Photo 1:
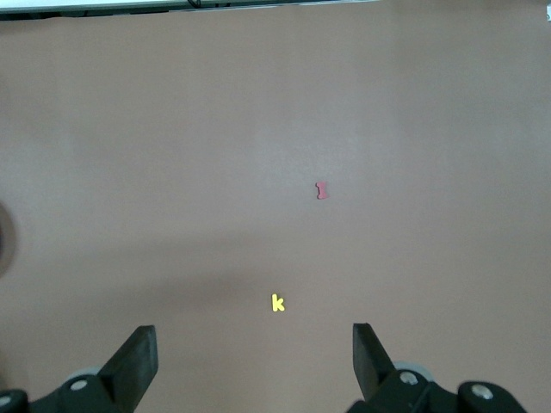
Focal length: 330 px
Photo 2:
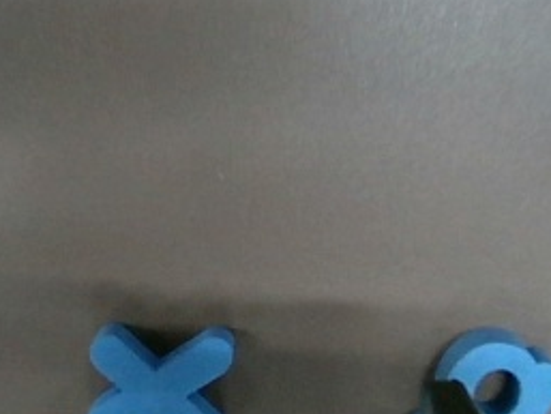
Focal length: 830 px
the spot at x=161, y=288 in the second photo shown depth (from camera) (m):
0.196
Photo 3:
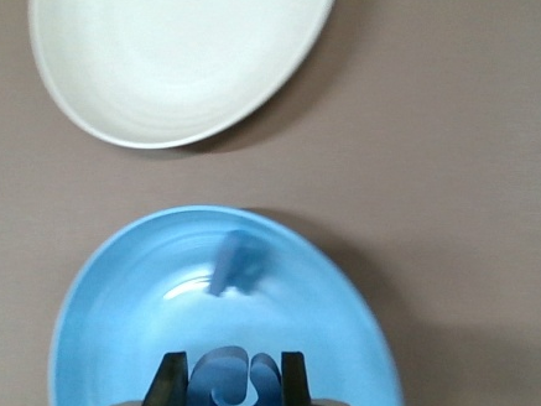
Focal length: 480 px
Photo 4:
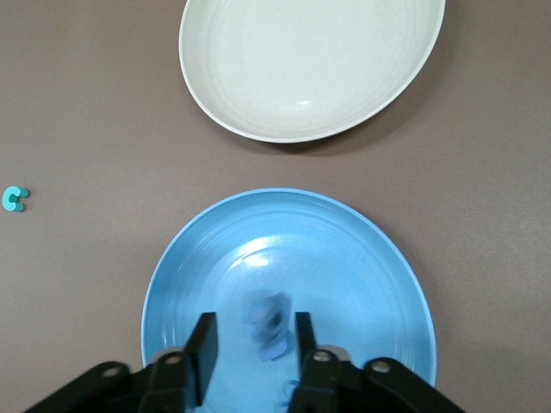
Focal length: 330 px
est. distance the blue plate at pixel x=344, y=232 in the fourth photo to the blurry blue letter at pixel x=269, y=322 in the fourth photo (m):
0.084
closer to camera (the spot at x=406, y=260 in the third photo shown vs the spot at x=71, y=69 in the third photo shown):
spot at x=406, y=260 in the third photo shown
